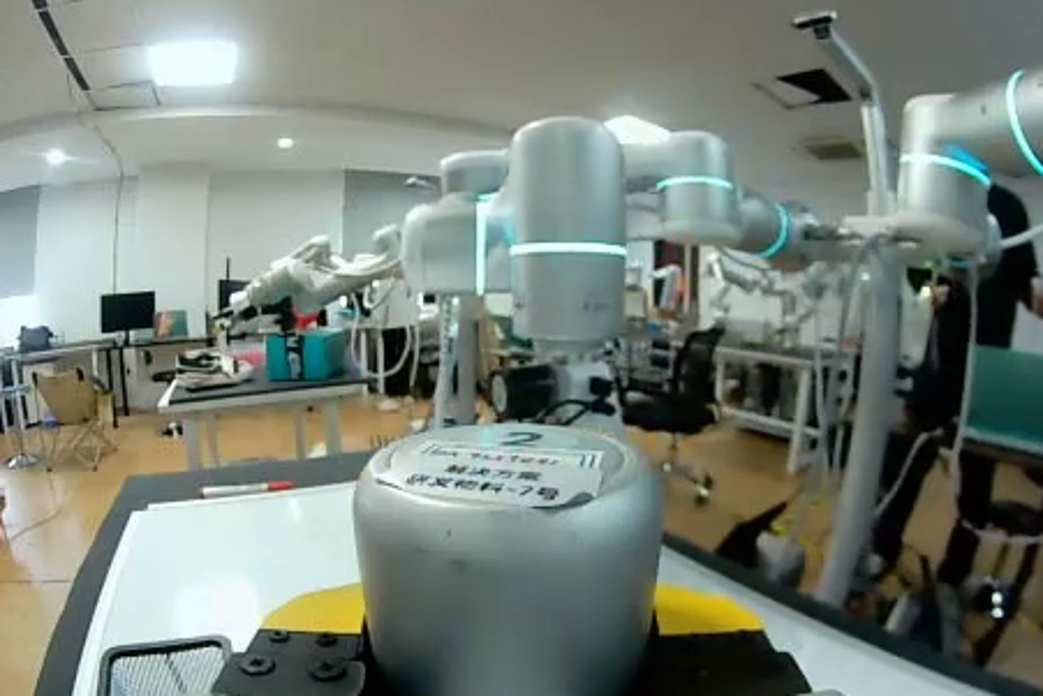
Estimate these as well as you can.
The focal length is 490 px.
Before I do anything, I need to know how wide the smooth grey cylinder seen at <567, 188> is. roughly 9.1 centimetres
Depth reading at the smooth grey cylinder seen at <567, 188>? roughly 36.3 centimetres
